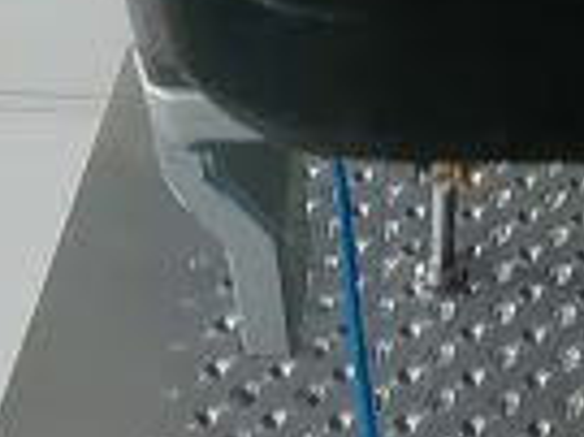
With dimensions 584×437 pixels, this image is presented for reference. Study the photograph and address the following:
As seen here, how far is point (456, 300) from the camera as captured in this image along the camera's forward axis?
43.5cm

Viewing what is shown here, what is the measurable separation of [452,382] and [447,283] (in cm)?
4.5

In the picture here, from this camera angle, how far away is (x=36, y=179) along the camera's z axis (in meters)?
1.669

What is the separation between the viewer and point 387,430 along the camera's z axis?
0.394 m

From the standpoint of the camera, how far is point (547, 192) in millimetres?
476

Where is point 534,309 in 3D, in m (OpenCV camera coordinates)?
(0.080, 0.030, 0.430)

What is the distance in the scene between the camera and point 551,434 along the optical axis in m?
0.390

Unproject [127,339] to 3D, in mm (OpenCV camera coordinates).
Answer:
(-52, 39, 429)

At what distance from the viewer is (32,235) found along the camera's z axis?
5.214 ft

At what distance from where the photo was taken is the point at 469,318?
42.9 centimetres

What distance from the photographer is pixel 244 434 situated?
39.6cm

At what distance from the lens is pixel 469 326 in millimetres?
426

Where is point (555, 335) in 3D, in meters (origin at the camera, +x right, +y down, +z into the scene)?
(0.086, 0.038, 0.421)
